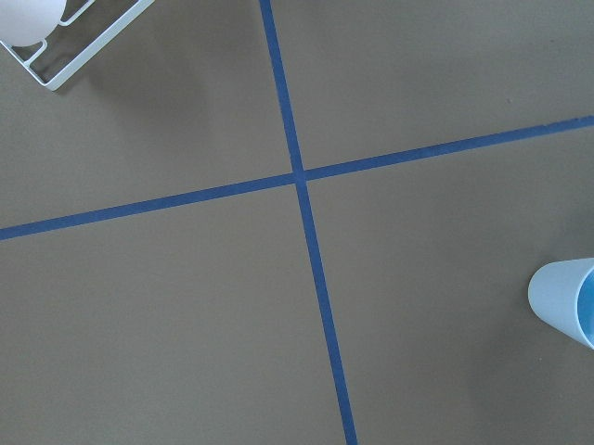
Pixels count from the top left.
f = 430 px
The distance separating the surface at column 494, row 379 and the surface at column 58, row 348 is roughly 39.9cm.
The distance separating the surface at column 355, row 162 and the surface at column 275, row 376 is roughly 21.0cm.
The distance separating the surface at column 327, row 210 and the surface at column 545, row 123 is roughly 22.0cm.
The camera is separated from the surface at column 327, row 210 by 39.6cm.
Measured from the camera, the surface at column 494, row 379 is 39.9cm away.
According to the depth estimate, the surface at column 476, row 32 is 40.2cm from the camera.
